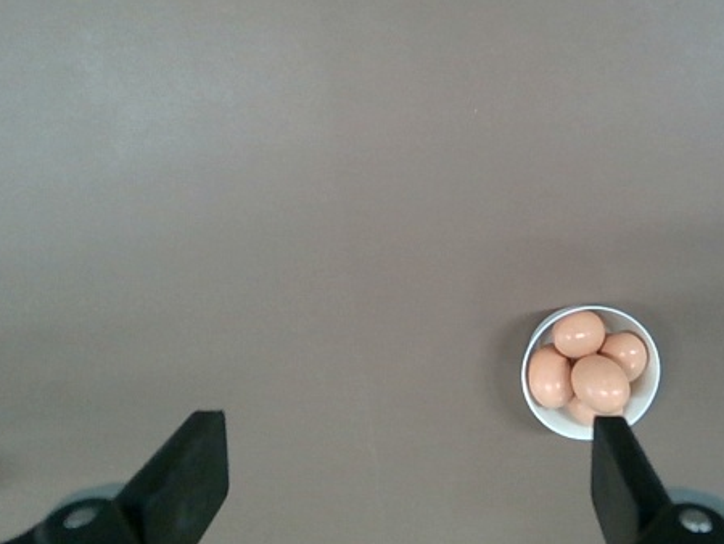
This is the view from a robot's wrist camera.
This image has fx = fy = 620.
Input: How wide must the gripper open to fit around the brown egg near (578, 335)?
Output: 4.6 centimeters
